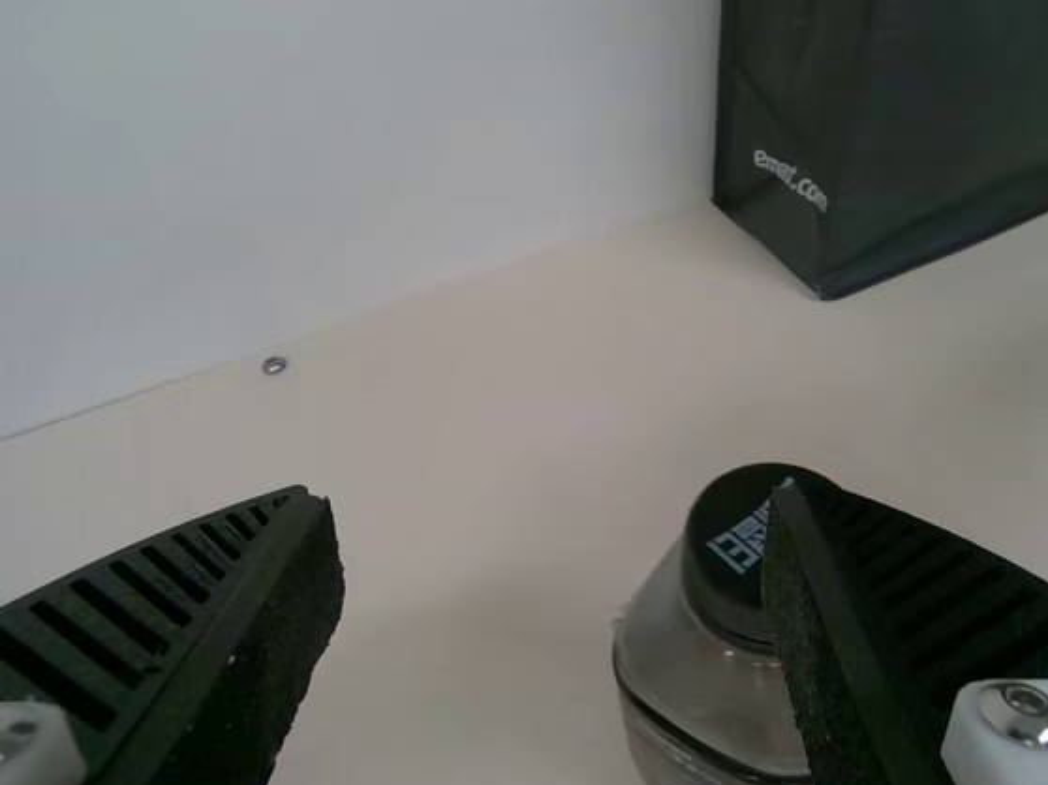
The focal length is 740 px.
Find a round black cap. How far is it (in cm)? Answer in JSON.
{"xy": [727, 517], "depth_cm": 15.6}
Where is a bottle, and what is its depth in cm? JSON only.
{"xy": [707, 712], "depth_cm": 16.9}
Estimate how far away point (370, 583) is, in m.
0.34
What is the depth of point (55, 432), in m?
0.42
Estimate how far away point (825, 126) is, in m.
0.39
